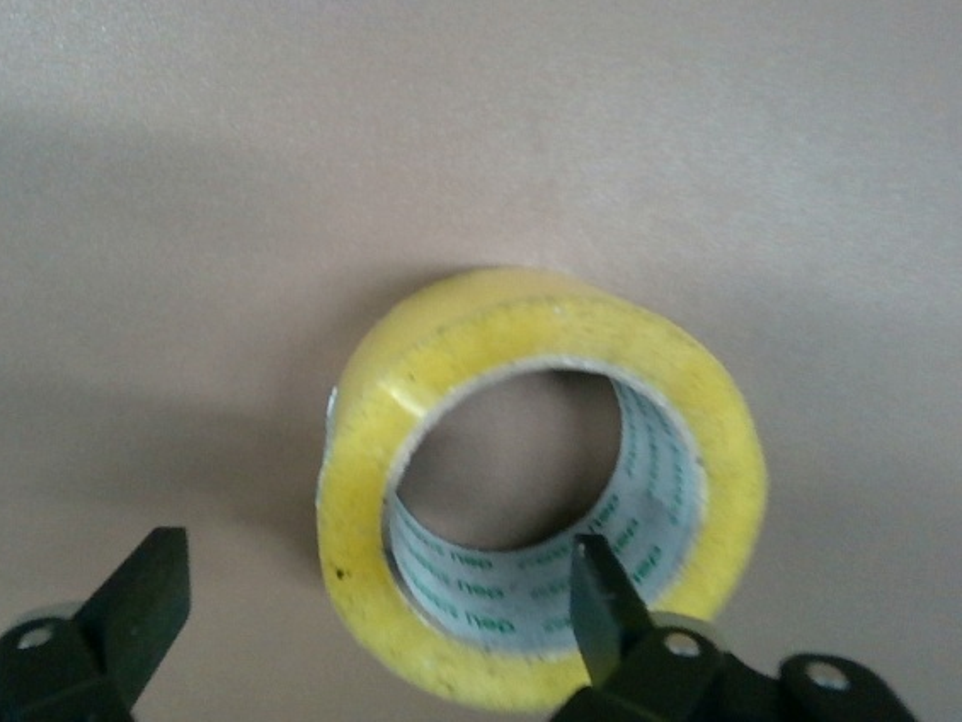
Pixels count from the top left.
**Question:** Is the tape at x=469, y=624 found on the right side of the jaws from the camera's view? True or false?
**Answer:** True

